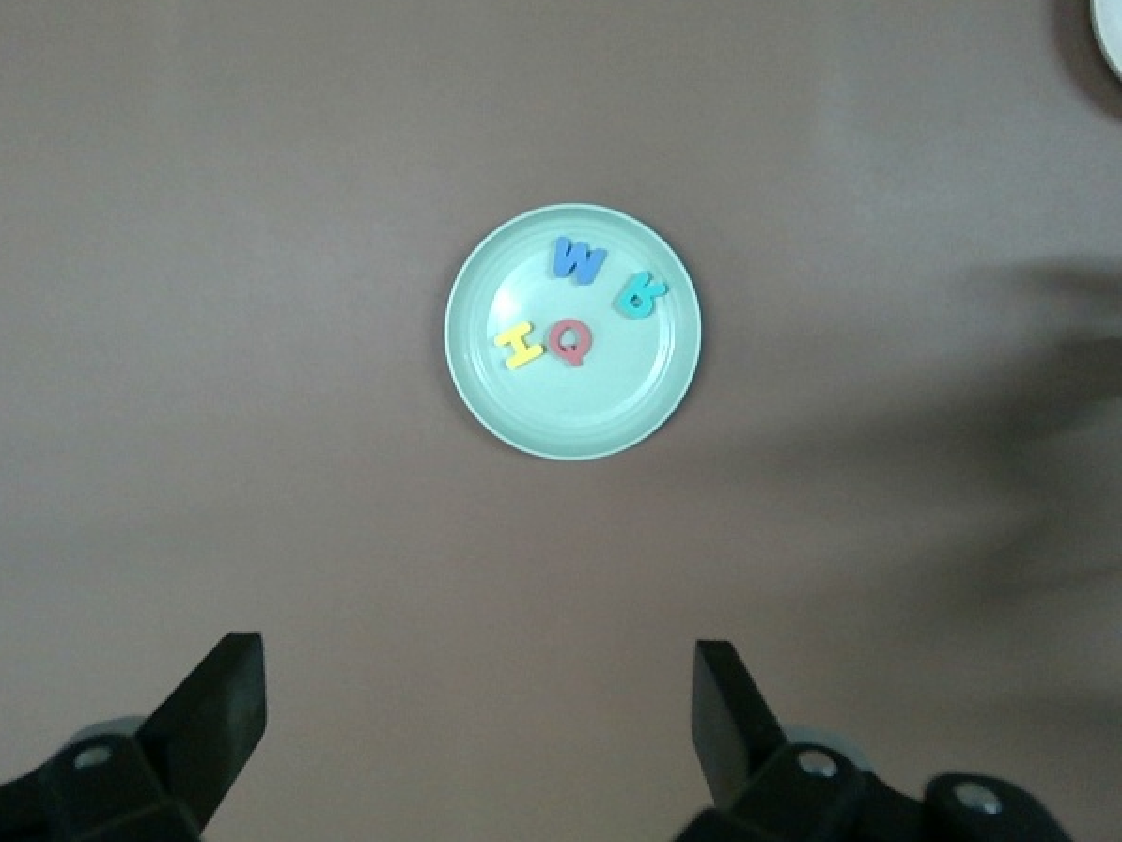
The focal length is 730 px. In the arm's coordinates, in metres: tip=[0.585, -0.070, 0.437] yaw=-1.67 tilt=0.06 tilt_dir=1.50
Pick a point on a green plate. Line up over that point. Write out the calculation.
Green plate: at (572, 393)
Where the gripper would land: (544, 429)
Error right in the image ≈ 0.023 m
Error up in the image ≈ 0.028 m
Image right, in the arm's axes = (cos(yaw), sin(yaw)) = (cos(-1.67), sin(-1.67)) = (-0.099, -0.995)
Image up, in the arm's axes = (-sin(yaw), cos(yaw)) = (0.995, -0.099)
Move = error right * image right + error up * image up = 0.023 * (-0.099, -0.995) + 0.028 * (0.995, -0.099) = (0.026, -0.026) m
Target = tip + move = (0.585, -0.070) + (0.026, -0.026) = (0.611, -0.096) m
Distance to move = sqrt(0.026^2 + (-0.026)^2) = 0.037 m
Lined up before the move (within 0.02 m)? 0.037 >= 0.02, so no
